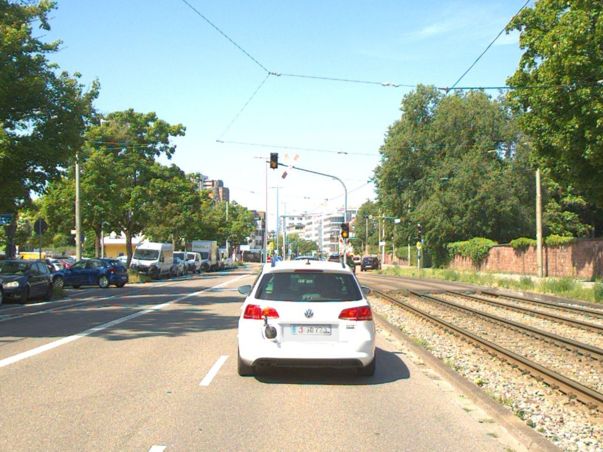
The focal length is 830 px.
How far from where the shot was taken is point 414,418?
25.4 feet

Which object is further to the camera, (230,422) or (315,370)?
(315,370)

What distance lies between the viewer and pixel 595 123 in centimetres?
3113

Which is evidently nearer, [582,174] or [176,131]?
[582,174]

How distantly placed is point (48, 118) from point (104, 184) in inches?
736

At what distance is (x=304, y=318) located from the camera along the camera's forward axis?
9.76 meters

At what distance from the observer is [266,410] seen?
8330 mm

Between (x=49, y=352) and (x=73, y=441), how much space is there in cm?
646

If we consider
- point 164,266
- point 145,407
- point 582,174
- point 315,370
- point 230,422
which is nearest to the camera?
point 230,422

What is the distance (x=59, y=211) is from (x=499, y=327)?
47.7 metres

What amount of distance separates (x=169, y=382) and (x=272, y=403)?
1.76 metres

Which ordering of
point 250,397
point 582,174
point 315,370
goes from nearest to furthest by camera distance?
1. point 250,397
2. point 315,370
3. point 582,174

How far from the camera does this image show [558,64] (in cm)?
3139

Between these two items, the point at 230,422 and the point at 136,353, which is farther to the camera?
the point at 136,353

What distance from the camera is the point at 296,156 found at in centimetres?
4209

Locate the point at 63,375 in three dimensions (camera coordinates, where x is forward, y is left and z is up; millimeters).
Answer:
(10540, 3012, -1802)

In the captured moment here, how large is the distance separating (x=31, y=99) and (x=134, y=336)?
1974cm

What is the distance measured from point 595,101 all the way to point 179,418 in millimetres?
27765

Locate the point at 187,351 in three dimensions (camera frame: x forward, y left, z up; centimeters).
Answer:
(1331, 182, -191)

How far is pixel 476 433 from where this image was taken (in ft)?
23.6

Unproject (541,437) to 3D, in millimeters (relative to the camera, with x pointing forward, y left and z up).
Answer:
(6514, -1901, -1597)

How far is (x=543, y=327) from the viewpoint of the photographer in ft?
58.7

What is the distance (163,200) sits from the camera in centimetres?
6879
